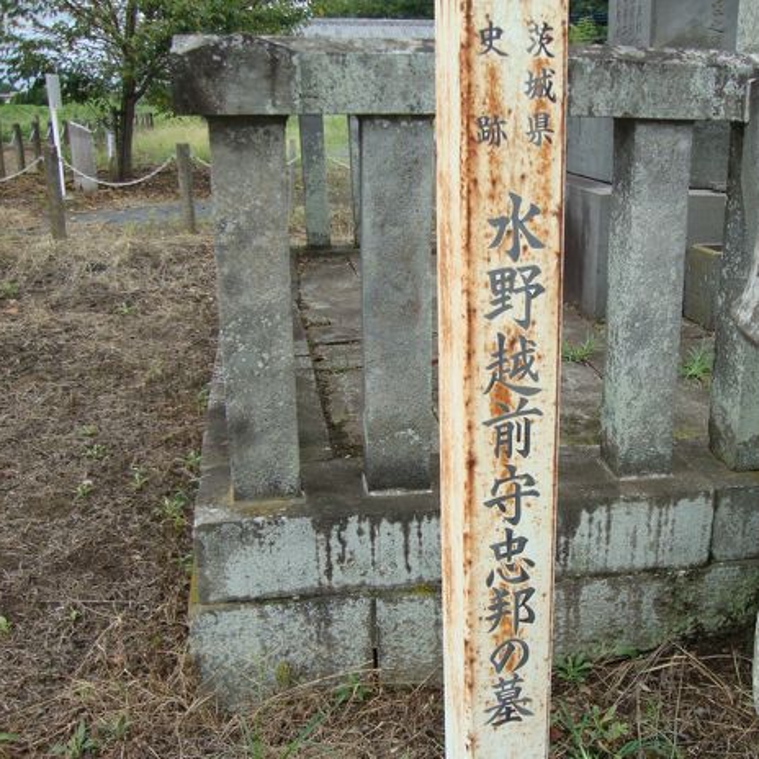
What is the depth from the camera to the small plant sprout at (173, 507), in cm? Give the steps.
Opposite edges: (175, 491), (175, 528)
Actual size parallel to the image plane ≈ 15.2 cm
Size in pixels = 528 − 491 = 37 px
Focal length ≈ 930 px
Distance from the camera = focal length × actual size / size in pixels = 930 × 15.2 / 37 = 382.1 cm
